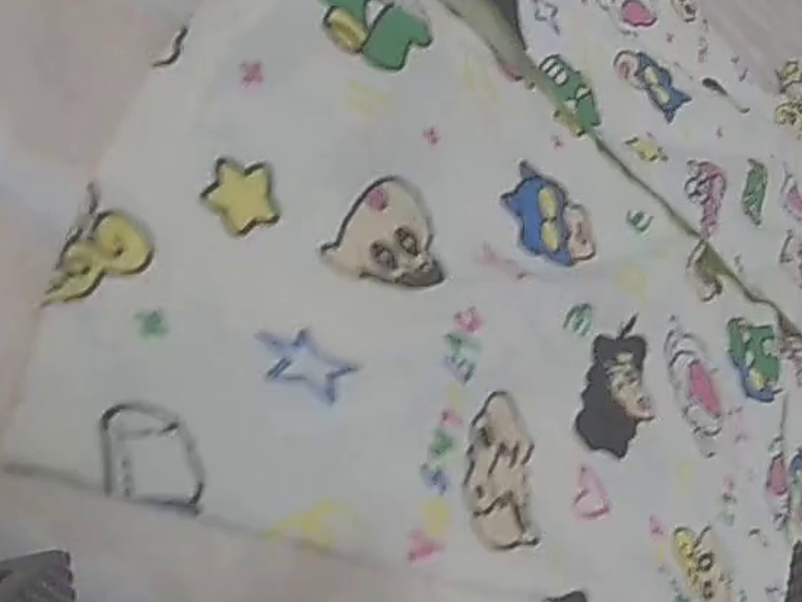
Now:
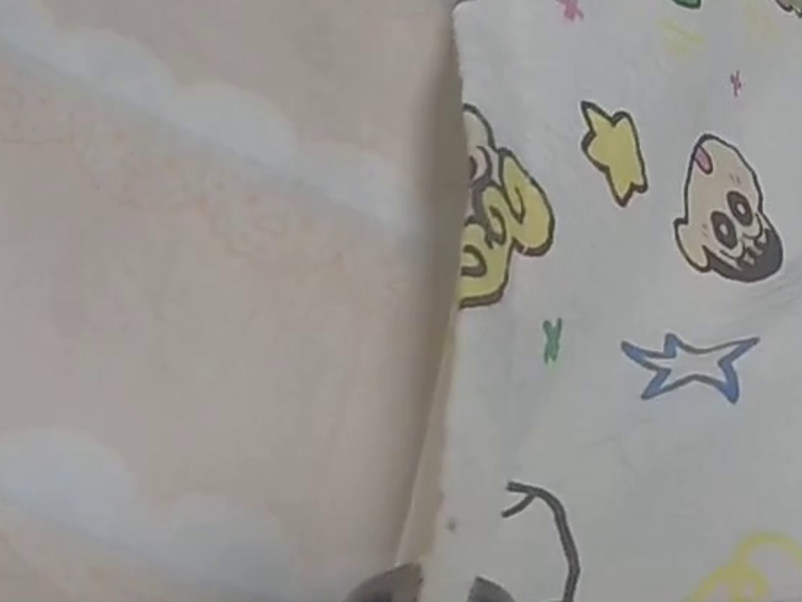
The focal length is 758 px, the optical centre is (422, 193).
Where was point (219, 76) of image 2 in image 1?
out of view
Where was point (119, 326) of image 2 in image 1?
out of view
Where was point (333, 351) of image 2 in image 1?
out of view
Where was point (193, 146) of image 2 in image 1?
out of view
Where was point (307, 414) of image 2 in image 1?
out of view
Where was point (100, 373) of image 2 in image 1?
out of view
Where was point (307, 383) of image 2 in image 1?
out of view
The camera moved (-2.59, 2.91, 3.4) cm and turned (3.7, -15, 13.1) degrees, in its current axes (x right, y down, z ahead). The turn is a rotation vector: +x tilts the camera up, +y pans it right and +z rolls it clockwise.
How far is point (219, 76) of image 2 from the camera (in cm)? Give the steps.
In image 1: out of view, so can't triangulate
Depth by eye ≈ 16.1 cm
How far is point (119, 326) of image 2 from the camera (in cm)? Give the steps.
In image 1: out of view, so can't triangulate
Depth by eye ≈ 12.7 cm
